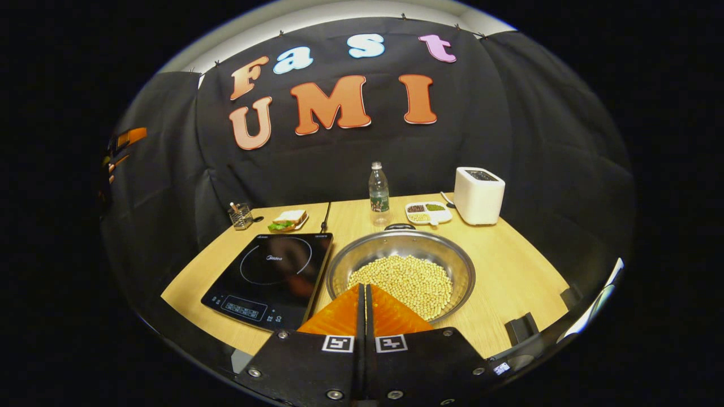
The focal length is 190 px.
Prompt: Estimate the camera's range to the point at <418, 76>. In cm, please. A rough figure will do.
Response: 61 centimetres

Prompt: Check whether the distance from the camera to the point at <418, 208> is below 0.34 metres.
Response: nope

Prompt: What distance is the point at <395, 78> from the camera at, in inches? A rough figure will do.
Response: 24 inches

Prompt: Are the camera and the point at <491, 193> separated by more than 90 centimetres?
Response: nope

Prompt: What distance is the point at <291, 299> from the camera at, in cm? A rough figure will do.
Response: 27 centimetres

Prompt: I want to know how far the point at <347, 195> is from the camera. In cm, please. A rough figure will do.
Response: 92 centimetres

